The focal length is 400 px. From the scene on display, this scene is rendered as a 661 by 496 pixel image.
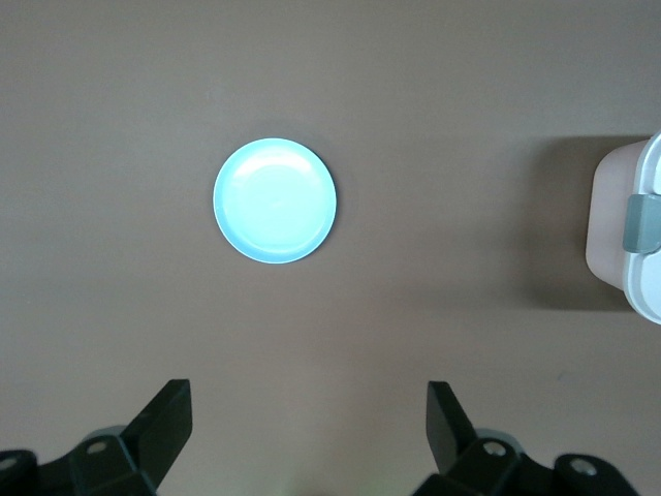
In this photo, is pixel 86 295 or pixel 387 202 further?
pixel 86 295

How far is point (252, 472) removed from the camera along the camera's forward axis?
0.69 metres

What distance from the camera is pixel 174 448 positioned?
0.14 metres

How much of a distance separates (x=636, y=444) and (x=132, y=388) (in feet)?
2.74

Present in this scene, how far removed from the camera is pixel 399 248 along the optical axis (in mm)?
612

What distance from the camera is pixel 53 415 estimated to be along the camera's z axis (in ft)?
2.30

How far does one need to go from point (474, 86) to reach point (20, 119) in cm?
69.1

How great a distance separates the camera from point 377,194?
23.69 inches

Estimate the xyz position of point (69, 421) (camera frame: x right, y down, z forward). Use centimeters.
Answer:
(-46.6, 29.7, 70.0)

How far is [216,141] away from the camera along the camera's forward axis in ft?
1.98

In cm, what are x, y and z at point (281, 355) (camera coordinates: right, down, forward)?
(-8.6, 16.9, 65.4)

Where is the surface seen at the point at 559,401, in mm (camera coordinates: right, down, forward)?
(361, 239, 636)

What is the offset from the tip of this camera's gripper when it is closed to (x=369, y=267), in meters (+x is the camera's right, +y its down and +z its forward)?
(0.065, -0.040, 0.456)

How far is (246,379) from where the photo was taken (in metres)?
0.67

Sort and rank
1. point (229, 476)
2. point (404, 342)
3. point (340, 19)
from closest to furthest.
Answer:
1. point (340, 19)
2. point (404, 342)
3. point (229, 476)

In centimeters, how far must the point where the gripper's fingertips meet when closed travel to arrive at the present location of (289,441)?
58.0

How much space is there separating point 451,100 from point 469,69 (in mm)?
48

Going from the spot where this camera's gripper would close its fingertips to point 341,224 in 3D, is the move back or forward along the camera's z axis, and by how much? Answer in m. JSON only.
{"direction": "forward", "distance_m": 0.448}

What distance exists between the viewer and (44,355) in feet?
2.24

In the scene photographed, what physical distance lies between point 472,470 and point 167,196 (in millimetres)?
619

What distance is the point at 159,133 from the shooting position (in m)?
0.61

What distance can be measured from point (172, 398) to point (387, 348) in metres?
0.54

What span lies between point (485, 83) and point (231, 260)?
0.46 m

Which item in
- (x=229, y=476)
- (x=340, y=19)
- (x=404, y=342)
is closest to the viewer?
(x=340, y=19)

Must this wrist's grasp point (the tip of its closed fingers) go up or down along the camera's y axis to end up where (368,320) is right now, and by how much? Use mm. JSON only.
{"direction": "down", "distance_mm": 46}

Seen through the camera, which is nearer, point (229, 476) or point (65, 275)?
point (65, 275)

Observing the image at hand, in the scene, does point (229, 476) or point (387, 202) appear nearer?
point (387, 202)
